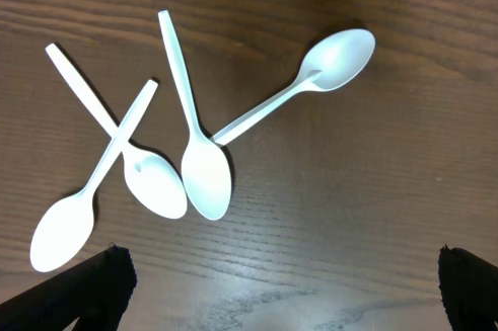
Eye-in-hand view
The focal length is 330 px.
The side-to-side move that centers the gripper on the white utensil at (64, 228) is 0.170 m to the left.
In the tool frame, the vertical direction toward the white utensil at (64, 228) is down.
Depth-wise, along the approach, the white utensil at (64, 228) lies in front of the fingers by 0.131 m.
